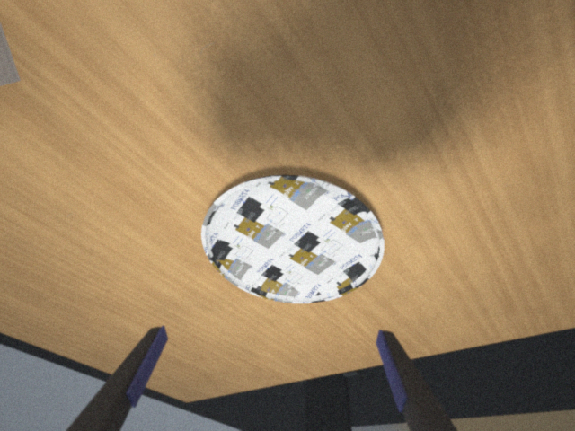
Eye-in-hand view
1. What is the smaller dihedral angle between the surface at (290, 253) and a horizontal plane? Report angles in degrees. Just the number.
0
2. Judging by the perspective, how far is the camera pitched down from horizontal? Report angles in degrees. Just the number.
50
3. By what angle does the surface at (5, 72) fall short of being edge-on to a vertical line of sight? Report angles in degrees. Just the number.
0
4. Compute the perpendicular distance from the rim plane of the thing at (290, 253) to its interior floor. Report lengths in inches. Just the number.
0.4
